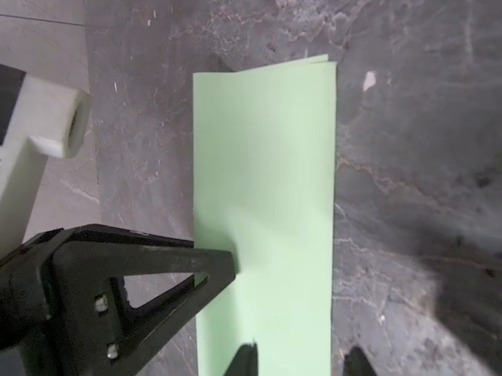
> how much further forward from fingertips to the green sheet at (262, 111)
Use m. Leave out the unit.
0.088
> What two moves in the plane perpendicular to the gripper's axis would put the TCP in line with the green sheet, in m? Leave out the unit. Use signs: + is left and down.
[0.016, -0.040]
